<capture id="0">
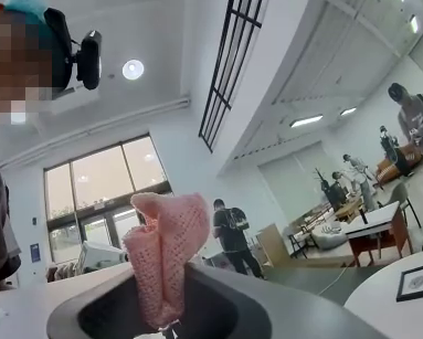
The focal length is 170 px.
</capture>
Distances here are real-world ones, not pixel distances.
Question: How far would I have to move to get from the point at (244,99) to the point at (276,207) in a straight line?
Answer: about 309cm

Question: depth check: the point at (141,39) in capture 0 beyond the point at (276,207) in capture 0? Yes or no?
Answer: no

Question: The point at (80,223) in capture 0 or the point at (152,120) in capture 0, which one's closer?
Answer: the point at (80,223) in capture 0

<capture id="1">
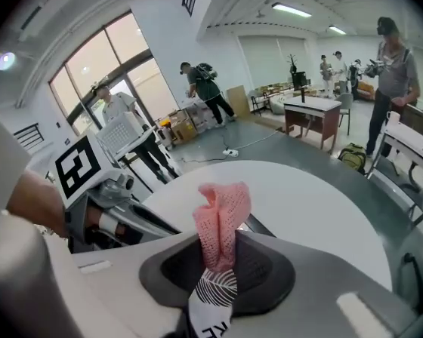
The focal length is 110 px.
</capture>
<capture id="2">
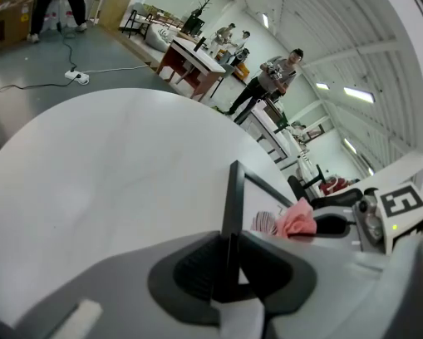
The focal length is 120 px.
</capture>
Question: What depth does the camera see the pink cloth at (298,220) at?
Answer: about 14cm

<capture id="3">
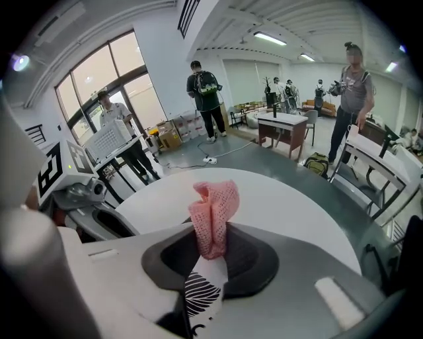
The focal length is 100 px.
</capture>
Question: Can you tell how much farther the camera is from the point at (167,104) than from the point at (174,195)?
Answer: about 246cm

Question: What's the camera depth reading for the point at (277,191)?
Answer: about 14cm

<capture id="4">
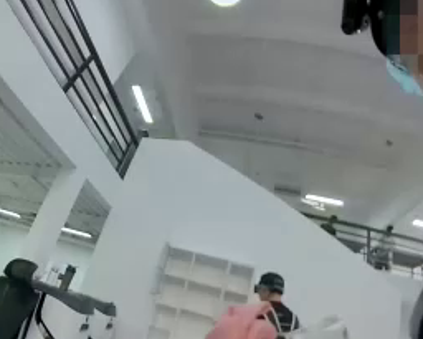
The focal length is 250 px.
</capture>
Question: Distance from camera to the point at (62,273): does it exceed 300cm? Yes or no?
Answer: no

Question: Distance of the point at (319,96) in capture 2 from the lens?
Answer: about 412cm

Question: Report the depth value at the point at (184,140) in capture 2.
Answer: about 15cm

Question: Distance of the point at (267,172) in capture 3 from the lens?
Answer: about 108cm

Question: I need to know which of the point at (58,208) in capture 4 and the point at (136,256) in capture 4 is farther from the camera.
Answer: the point at (136,256) in capture 4

